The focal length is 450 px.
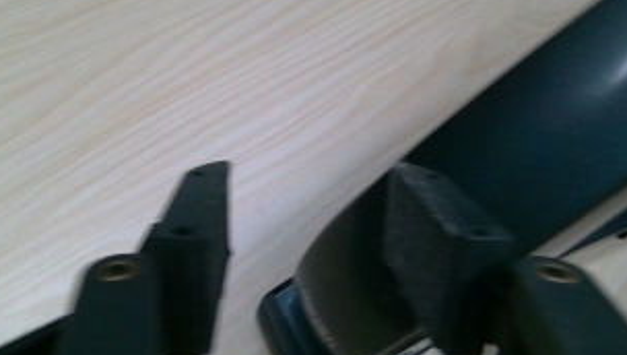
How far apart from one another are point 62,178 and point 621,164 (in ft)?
0.710

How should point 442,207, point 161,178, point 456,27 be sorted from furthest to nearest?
1. point 456,27
2. point 161,178
3. point 442,207

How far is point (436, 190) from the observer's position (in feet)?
0.311

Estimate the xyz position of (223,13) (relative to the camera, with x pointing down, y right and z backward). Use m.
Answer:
(-0.104, -0.057, -0.286)

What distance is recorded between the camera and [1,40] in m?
0.249

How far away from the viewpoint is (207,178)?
0.341 ft

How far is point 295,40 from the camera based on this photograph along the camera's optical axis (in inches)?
11.07

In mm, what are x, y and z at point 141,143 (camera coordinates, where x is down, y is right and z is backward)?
(-17, -88, -224)

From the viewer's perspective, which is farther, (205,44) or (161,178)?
(205,44)

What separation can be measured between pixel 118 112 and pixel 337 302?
16.6 cm

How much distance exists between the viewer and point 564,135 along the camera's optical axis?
115 mm

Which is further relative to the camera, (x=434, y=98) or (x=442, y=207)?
(x=434, y=98)

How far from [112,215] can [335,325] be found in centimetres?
11.9

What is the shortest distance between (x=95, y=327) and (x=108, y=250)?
14.4 centimetres

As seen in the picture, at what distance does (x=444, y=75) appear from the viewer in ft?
0.923

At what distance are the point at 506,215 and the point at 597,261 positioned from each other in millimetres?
159

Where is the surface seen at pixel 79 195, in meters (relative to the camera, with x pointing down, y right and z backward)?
(0.008, -0.111, -0.203)

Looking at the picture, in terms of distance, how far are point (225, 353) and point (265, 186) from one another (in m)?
0.081

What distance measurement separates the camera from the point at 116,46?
10.15 inches

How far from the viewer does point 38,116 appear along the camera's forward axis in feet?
0.734

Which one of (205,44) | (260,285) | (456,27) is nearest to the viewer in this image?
(260,285)

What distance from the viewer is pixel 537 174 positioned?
4.59 inches

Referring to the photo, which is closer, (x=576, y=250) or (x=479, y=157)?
(x=479, y=157)
